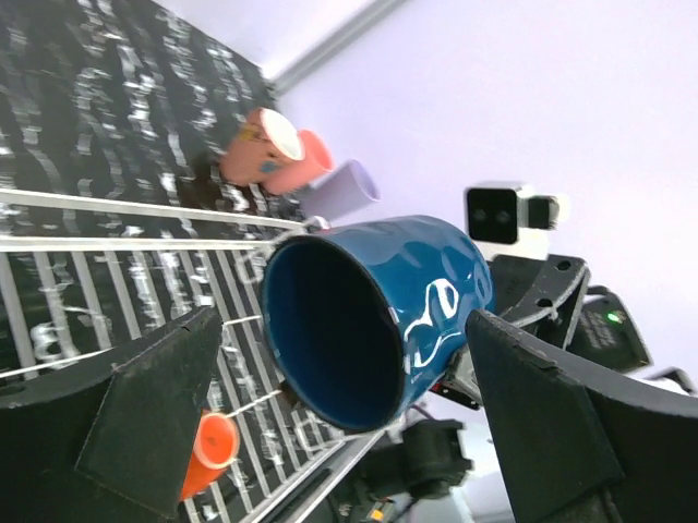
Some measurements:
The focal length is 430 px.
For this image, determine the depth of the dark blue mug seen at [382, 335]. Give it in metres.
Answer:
0.225
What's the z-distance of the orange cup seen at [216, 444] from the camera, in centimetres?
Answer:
29.0
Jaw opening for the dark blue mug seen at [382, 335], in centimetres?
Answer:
10.8
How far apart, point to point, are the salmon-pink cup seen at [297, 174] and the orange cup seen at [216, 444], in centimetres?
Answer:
47.3
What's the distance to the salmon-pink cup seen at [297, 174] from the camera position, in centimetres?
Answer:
67.9
